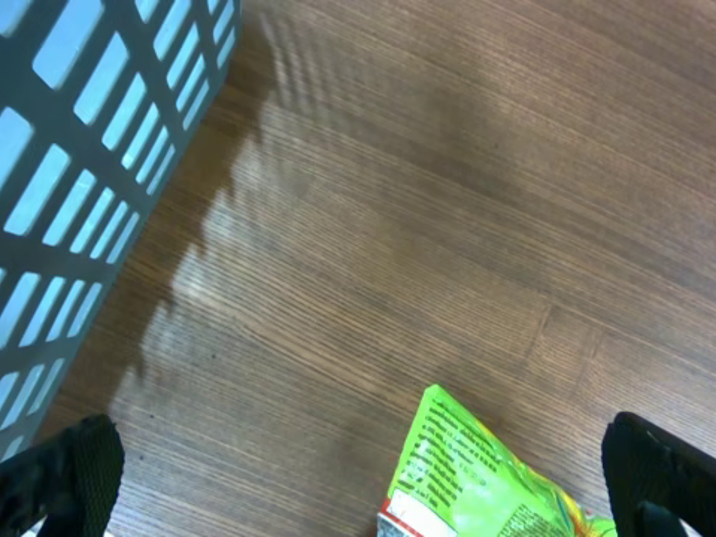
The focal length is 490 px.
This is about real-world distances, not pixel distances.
The estimated distance from pixel <294, 272> to pixel <640, 334> is 21.8 centimeters.
The distance separating pixel <666, 469> and pixel <427, 361> is roughly 20.9 centimeters.
From the lens, pixel <121, 509> is about 25.7 centimeters away.
The camera's distance to pixel <536, 463> comes out to 28.1 centimeters.
Pixel <427, 361> has a depth from the camera of 28.3 centimeters.
From the viewpoint, pixel <294, 272> is farther than pixel <666, 469> by approximately 20.7 centimeters.
distance from pixel <325, 343> to pixel <536, 463> is roughly 14.2 centimeters
